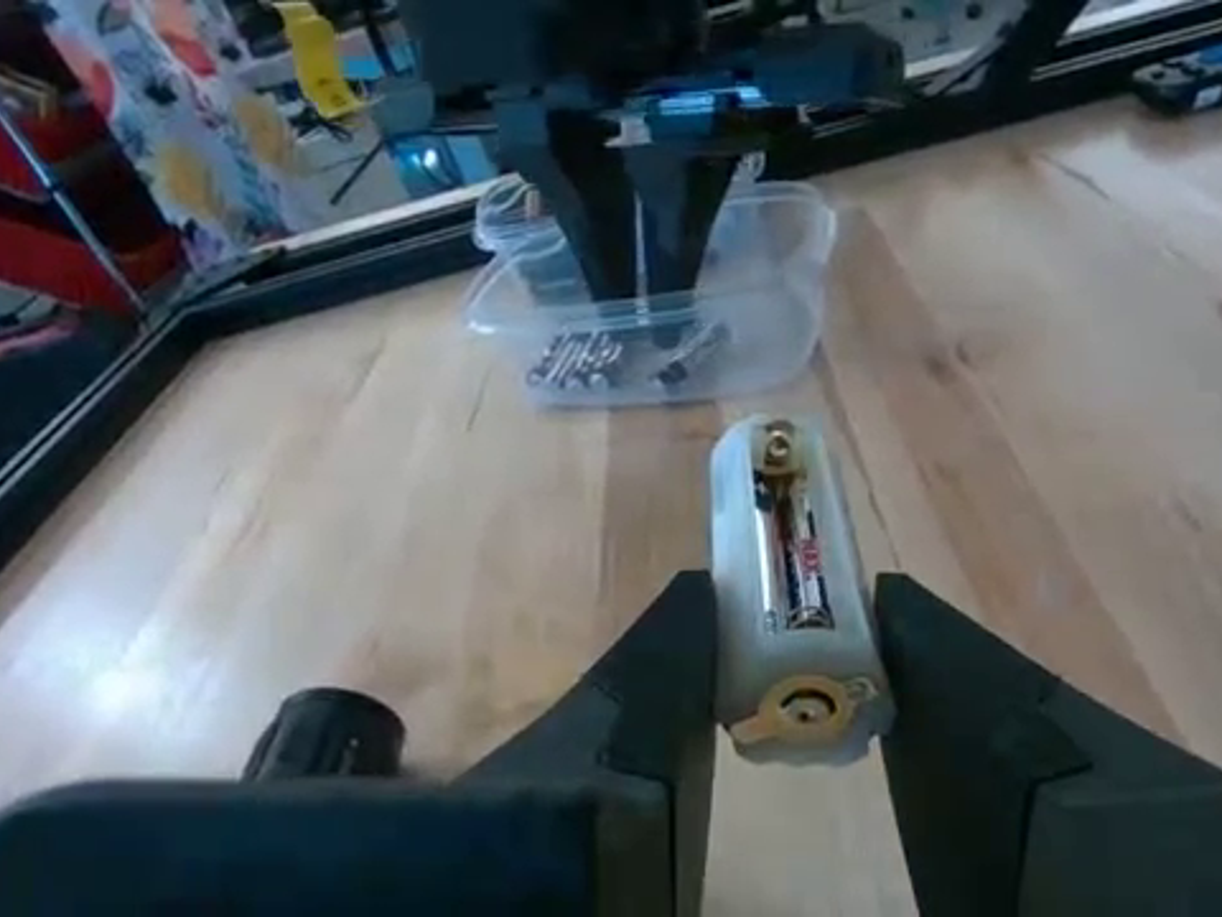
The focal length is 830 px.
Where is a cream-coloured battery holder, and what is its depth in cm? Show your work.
Position in the image: (803, 699)
Edges: (716, 592), (864, 587)
Apparent size = sqrt((864 - 716)**2 + (592 - 587)**2) = 148 px
Physical size ~ 1.7 cm
Depth = focal length * physical size / apparent size = 830 * 1.7 / 148 = 9.5 cm
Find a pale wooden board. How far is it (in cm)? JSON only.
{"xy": [352, 526], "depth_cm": 31.3}
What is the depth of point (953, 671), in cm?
7.6
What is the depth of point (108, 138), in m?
2.125
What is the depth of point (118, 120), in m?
2.041
